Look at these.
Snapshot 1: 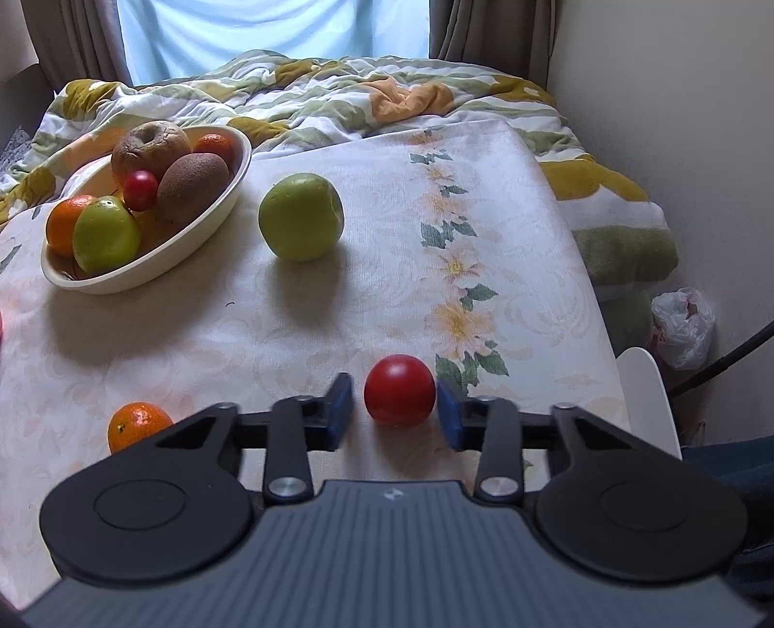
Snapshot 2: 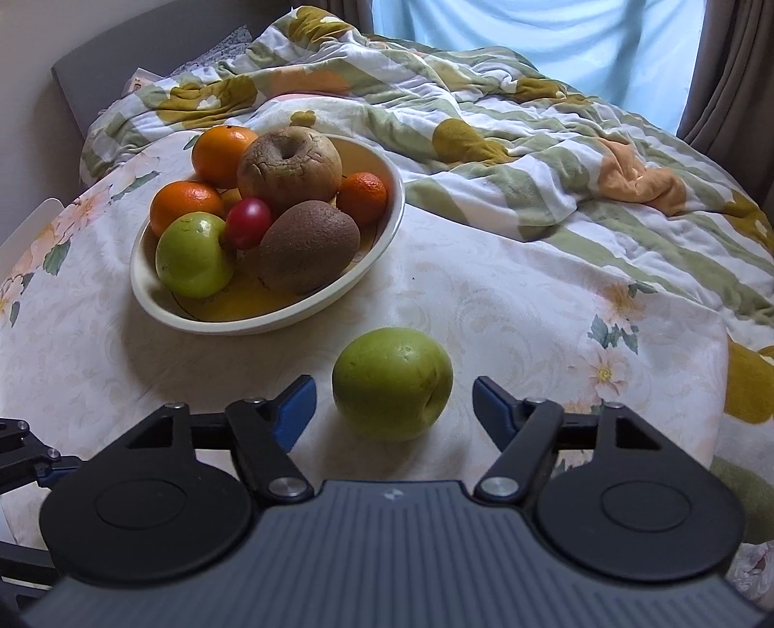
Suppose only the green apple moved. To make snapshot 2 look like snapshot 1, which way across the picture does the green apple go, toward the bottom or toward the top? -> toward the top
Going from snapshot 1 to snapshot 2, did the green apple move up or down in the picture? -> down
